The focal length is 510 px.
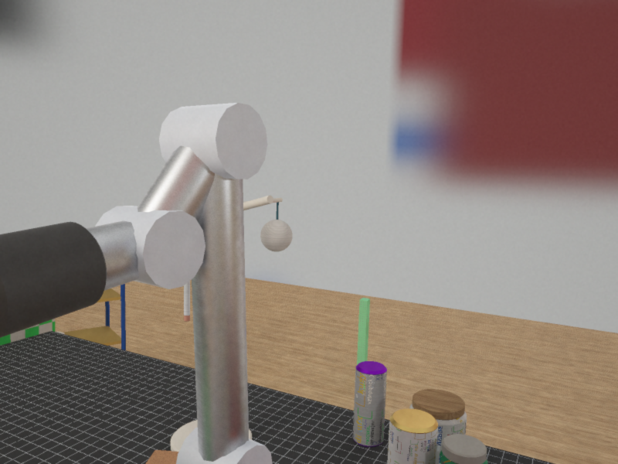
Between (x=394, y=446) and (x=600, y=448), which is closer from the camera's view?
(x=394, y=446)

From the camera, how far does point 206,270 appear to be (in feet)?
1.551

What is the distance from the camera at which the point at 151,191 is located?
0.449m

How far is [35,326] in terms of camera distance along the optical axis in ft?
4.469

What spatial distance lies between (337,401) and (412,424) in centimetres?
224.0

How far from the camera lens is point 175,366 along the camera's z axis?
1176mm

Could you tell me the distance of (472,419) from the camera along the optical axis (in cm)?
266.4

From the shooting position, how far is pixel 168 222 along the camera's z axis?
0.430 metres

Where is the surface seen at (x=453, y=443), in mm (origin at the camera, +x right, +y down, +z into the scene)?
(191, 279, 670)

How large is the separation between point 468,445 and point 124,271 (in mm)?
507

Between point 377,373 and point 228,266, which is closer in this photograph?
point 228,266

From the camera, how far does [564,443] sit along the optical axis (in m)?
2.450

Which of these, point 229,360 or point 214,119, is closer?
point 214,119

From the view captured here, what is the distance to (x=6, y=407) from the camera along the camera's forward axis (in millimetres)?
958

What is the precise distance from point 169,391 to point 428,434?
58.2 centimetres

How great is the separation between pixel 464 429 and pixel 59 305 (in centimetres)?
64.1

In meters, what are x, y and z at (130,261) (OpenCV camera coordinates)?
(-0.145, 0.024, 0.412)
